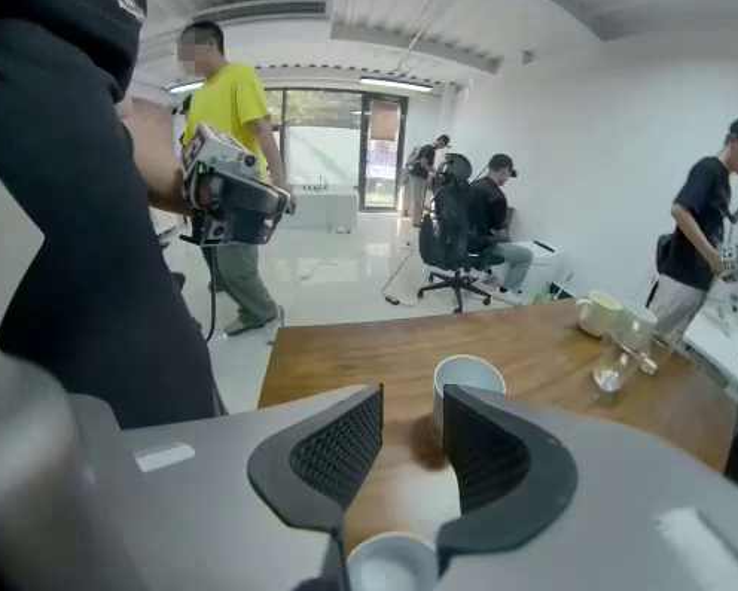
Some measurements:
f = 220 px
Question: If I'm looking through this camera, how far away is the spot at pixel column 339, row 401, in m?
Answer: 0.087 metres.

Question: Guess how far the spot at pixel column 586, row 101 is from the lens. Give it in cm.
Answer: 102.2 centimetres.

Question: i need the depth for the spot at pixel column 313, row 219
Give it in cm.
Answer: 329.4 centimetres.

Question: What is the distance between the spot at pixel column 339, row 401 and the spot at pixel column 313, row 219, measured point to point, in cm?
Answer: 352.0 centimetres.

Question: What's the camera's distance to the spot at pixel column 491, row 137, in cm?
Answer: 250.0 centimetres.

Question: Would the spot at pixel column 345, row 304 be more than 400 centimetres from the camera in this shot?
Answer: Nope.

